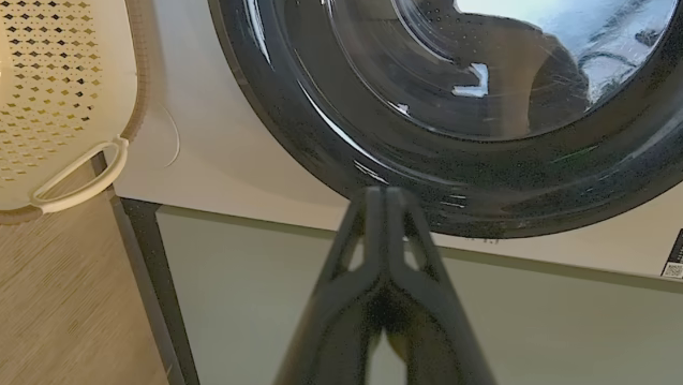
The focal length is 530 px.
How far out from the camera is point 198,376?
88.6 cm

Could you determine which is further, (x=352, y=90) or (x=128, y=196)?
(x=128, y=196)

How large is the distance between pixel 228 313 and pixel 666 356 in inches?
21.84

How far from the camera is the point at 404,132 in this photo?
0.51 meters

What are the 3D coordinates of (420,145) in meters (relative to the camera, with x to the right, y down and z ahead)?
(0.078, -0.044, 0.507)

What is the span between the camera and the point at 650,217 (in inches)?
19.85

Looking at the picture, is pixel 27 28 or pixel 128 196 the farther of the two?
pixel 128 196

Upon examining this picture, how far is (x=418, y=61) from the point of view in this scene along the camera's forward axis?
1.614ft

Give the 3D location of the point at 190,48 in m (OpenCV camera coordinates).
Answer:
(-0.154, -0.146, 0.542)

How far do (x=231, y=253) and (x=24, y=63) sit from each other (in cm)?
31.6

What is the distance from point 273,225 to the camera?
0.65 metres

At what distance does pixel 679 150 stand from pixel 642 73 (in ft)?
0.24

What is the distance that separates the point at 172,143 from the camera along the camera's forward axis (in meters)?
0.62

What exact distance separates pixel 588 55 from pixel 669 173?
0.12 meters

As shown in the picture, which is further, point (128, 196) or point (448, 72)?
point (128, 196)

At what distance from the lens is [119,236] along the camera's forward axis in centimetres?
75.6

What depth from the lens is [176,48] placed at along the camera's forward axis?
0.55 m

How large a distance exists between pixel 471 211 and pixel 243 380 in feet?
1.69

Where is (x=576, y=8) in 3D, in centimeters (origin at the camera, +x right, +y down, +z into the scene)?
(20.5, -15.9, 43.0)

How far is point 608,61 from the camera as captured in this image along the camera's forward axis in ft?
1.44

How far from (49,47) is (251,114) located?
202 mm
